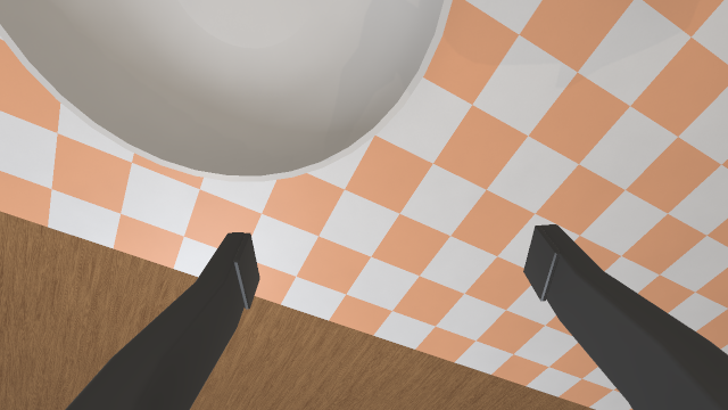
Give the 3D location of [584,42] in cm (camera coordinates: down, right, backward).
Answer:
(-8.0, 10.8, -18.2)

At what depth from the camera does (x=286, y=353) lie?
1534 millimetres

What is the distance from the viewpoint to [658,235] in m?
0.245

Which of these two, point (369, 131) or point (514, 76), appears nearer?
point (369, 131)

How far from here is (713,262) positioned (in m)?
0.259

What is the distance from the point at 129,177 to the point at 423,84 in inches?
6.86

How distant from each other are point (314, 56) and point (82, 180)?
0.155 m

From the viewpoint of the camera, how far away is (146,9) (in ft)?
0.542

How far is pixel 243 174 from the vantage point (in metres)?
0.166

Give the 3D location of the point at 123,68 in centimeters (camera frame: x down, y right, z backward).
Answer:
(-6.0, -10.7, -16.4)

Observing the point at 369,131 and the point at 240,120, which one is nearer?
the point at 369,131

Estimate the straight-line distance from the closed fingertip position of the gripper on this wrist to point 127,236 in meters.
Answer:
0.195

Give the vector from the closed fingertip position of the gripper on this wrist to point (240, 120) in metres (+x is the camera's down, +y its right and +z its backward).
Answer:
(-0.057, -0.070, -0.057)

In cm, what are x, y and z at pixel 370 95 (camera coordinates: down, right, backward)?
(-4.9, 0.3, -16.5)

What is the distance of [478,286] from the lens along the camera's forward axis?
265 mm

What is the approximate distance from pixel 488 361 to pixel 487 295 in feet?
0.253

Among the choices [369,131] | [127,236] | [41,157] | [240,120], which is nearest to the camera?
[369,131]

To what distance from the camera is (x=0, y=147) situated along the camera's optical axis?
203mm

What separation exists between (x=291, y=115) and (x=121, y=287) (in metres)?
1.457

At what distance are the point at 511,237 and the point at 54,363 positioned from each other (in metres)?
1.992

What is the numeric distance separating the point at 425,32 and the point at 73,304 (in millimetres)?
1694

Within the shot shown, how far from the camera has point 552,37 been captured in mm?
181

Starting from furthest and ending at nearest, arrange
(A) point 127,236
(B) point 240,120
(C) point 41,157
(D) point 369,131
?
(A) point 127,236, (C) point 41,157, (B) point 240,120, (D) point 369,131

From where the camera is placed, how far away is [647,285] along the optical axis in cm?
26.8

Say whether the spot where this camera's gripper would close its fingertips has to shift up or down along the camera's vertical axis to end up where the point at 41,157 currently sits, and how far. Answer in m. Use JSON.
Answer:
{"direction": "up", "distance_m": 0.042}

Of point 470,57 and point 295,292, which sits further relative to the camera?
point 295,292

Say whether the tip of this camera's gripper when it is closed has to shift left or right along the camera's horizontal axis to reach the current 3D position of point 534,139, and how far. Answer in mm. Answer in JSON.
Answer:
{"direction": "right", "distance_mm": 86}
